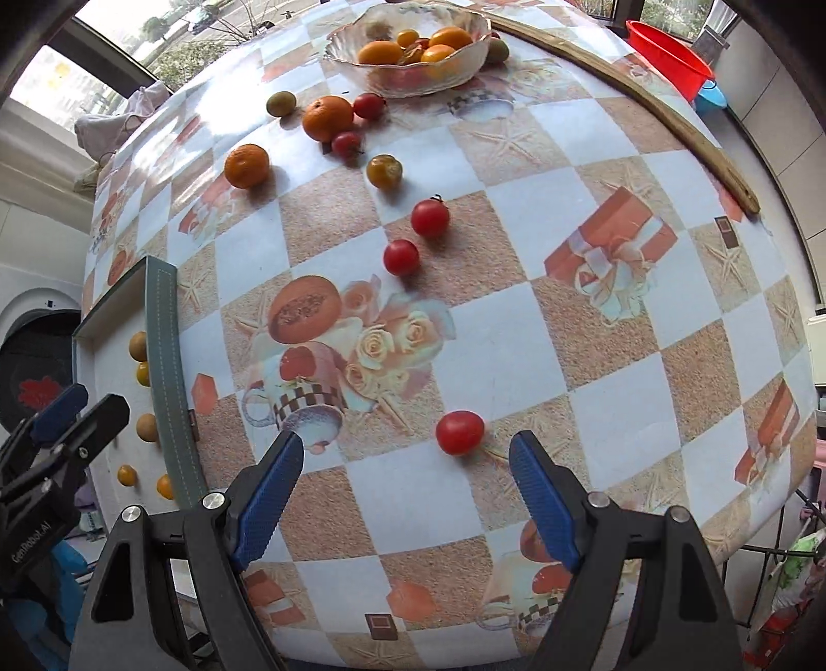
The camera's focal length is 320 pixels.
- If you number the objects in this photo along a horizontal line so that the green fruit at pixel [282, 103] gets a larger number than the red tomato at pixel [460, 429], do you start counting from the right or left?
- Right.
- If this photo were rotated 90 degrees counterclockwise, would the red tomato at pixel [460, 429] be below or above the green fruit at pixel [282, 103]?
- Above.
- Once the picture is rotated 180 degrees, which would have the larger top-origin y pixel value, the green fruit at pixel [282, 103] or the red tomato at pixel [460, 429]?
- The green fruit.
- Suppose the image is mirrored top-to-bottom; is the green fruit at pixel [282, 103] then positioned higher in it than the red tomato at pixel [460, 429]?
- No.
